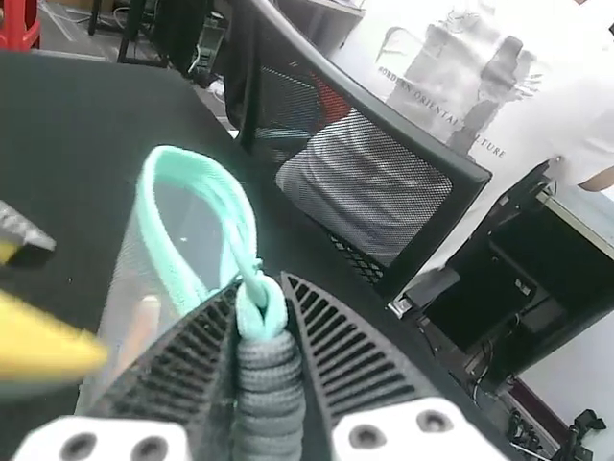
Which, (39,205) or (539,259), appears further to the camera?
(539,259)

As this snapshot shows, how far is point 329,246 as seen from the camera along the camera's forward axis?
550 millimetres

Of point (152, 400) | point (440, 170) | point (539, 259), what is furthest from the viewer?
point (539, 259)

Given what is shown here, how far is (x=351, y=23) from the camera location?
6.185 feet

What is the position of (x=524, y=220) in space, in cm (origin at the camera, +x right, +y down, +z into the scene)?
(66.6, -1.3, 131.2)

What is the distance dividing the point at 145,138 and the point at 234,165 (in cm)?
11.5

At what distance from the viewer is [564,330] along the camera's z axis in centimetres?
136.2

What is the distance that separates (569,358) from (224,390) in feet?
5.203

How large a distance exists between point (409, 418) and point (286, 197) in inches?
20.21

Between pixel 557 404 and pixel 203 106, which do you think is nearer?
pixel 203 106

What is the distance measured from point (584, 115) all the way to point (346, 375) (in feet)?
2.596

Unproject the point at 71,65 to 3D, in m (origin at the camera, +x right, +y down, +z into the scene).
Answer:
(-0.305, -0.210, 0.580)

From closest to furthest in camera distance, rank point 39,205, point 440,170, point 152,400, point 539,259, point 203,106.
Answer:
point 152,400 → point 39,205 → point 440,170 → point 203,106 → point 539,259

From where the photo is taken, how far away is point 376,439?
7.6 centimetres

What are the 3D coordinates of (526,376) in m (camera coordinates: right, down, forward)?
(0.753, 0.511, 1.471)

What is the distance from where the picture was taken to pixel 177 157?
0.185m

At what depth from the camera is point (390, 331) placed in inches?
19.25

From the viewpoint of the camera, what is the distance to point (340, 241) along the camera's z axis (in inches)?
29.89

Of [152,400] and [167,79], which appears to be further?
[167,79]

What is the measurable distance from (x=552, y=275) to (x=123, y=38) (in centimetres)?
194.9

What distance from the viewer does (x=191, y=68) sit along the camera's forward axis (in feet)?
6.461

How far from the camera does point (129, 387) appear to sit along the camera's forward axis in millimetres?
87

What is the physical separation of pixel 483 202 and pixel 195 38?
61.93 inches
